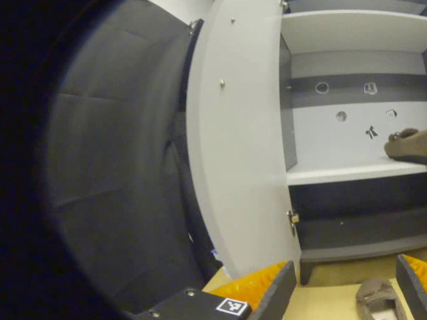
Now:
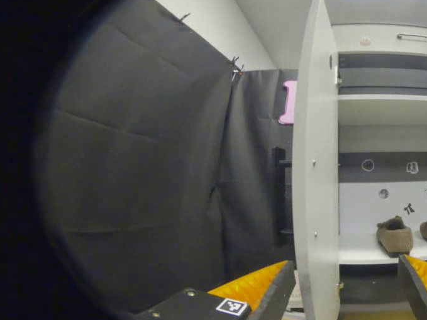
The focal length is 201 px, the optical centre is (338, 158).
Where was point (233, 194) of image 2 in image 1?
hidden
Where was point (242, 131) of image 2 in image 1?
hidden
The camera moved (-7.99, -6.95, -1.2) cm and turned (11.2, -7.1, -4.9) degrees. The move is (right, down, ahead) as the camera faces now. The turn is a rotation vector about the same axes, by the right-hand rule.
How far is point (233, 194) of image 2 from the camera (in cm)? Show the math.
Same point in image 1: hidden, so can't triangulate
Estimated depth ≈ 99.1 cm
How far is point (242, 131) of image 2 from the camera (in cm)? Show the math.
Same point in image 1: hidden, so can't triangulate
Estimated depth ≈ 106.6 cm
